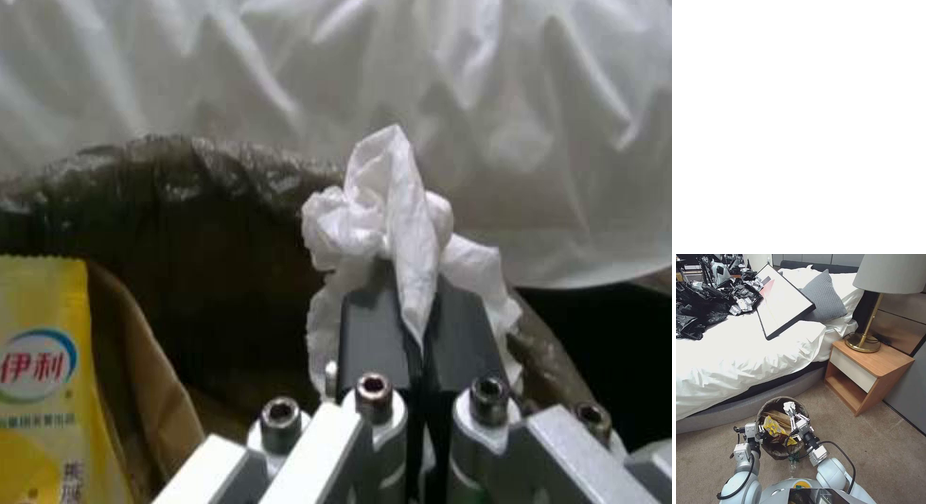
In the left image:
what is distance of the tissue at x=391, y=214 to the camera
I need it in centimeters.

Estimated at 12.3 cm.

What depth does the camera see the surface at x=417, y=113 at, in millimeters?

310 mm or so.

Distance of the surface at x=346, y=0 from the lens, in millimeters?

About 288 mm from the camera.

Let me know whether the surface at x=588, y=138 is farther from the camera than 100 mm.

yep

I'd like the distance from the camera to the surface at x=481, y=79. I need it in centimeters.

Its depth is about 31.0 cm.

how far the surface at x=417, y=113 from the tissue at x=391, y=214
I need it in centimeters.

They're about 20.1 cm apart.

